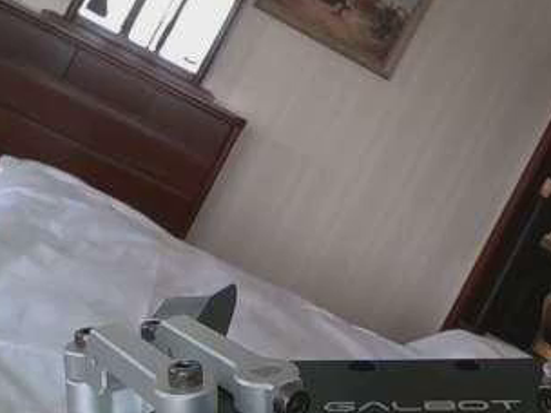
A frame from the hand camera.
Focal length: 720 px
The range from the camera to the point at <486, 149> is 12.5 feet.
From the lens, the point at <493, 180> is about 12.6 feet away.
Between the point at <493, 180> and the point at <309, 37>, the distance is 4.2 feet.
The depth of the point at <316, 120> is 12.0 feet.
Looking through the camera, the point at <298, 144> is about 12.0 feet away.
